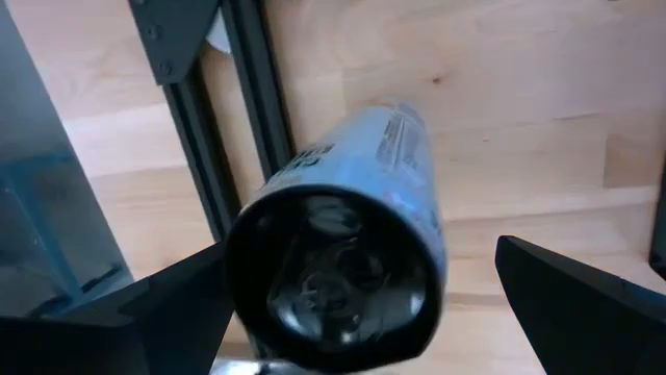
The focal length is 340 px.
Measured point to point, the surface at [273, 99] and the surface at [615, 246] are 245 millimetres apart.
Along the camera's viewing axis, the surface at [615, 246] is 219 millimetres out.
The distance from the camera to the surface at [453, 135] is 217 millimetres.
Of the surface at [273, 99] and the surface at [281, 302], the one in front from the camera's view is the surface at [281, 302].
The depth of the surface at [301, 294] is 86 millimetres.
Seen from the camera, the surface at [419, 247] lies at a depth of 74 millimetres.
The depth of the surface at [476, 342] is 272 millimetres.
